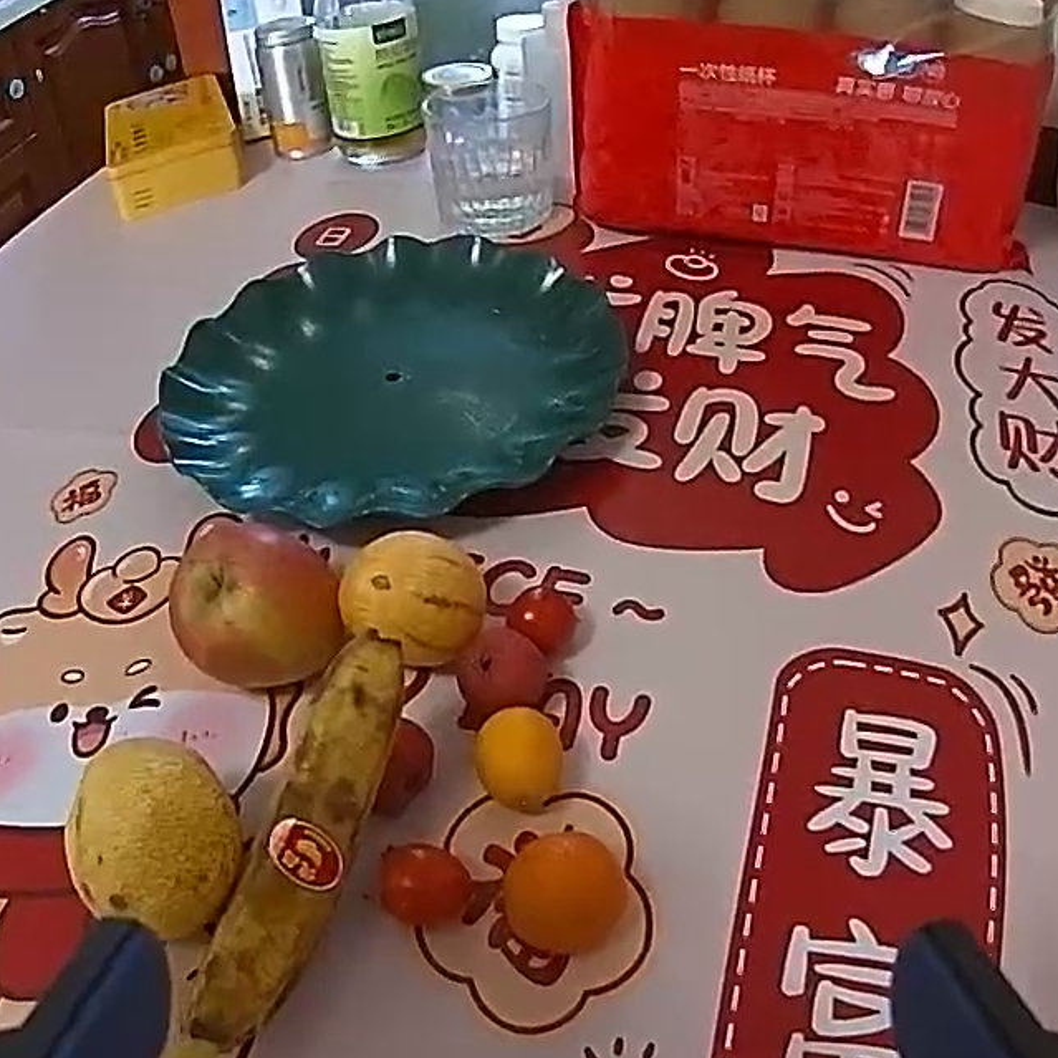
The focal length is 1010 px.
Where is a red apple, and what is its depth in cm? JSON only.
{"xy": [249, 601], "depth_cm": 35.9}
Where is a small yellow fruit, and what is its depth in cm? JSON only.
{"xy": [409, 596], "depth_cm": 36.6}
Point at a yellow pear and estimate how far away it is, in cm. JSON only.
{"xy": [154, 835], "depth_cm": 28.8}
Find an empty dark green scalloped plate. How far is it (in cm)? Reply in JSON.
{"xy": [396, 404], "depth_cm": 49.8}
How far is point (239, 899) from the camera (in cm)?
30.5
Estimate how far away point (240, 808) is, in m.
0.366
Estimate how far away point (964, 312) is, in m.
0.547
